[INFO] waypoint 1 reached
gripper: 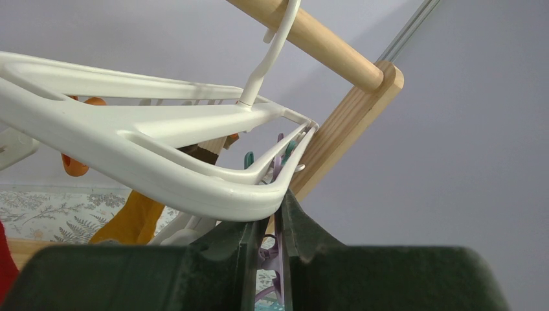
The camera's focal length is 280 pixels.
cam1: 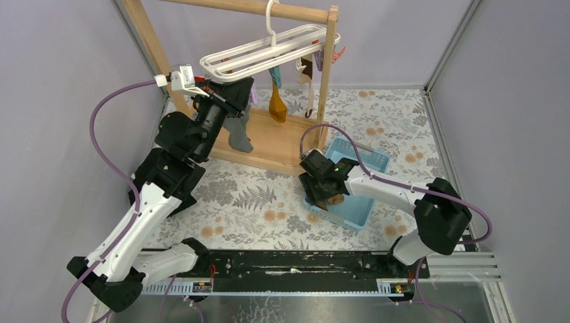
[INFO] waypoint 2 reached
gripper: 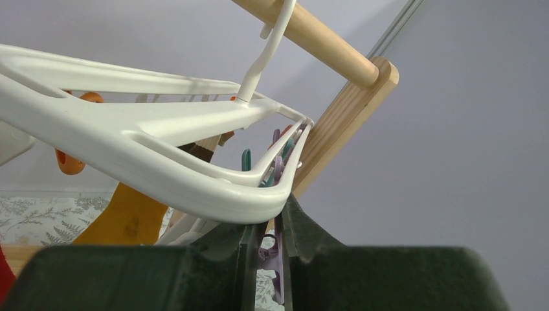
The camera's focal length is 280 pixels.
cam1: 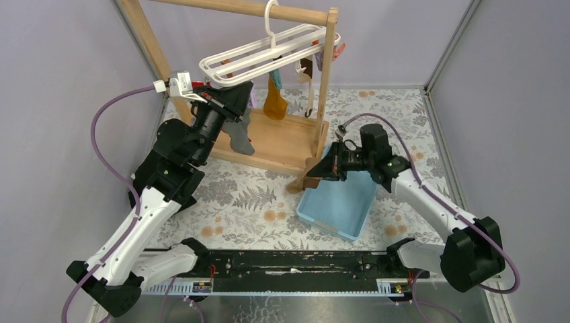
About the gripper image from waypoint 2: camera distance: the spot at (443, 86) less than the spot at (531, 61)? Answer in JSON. {"result": false}
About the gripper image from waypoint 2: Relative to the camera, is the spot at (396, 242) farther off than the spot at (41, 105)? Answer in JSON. {"result": true}
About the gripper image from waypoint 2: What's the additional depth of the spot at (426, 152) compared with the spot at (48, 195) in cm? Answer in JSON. {"result_cm": 12.9}
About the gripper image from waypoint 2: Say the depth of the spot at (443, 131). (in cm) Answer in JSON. {"result_cm": 71.6}
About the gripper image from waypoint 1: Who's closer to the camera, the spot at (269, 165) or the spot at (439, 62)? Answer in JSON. {"result": "spot at (269, 165)"}
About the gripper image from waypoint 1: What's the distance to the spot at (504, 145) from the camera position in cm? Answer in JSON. {"result_cm": 64.7}
